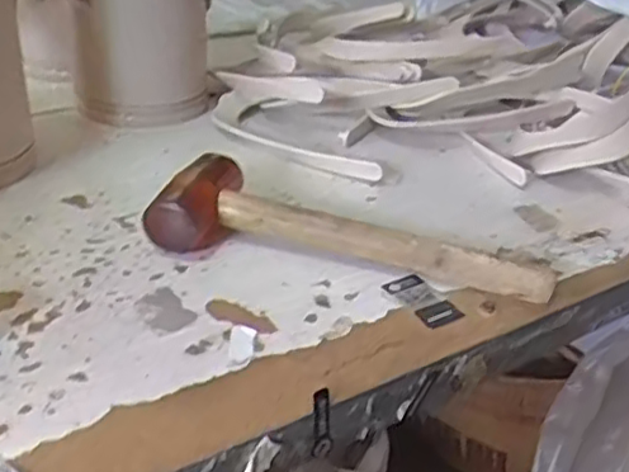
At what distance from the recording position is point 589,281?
1.919 feet

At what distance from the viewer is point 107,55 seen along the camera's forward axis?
767 mm

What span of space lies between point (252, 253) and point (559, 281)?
23.0cm

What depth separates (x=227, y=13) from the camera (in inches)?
44.62

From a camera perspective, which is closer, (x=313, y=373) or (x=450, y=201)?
(x=313, y=373)

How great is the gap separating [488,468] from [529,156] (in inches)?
27.28

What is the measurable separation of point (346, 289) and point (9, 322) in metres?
0.223

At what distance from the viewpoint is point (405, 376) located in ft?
1.632

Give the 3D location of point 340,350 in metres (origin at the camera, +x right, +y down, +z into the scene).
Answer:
(0.017, 0.073, 0.500)

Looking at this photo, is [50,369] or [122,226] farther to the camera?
[122,226]

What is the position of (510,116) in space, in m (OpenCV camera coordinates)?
(0.203, -0.124, 0.809)

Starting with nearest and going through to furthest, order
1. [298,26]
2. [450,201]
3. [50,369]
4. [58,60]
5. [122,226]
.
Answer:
[50,369]
[122,226]
[450,201]
[58,60]
[298,26]

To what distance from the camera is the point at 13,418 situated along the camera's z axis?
0.430m

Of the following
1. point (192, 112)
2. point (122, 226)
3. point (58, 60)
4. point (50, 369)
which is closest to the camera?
point (50, 369)

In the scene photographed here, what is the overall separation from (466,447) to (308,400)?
34.17 inches

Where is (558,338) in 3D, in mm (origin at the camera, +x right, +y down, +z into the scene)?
(181, 76, 579)

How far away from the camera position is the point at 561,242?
2.074 ft

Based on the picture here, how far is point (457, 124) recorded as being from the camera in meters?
0.805

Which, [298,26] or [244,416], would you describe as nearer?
[244,416]

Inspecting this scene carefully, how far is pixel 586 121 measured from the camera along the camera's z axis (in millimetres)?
792

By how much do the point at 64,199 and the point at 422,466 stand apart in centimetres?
86.2

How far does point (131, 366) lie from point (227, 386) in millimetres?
61

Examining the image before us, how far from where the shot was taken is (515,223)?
664 millimetres
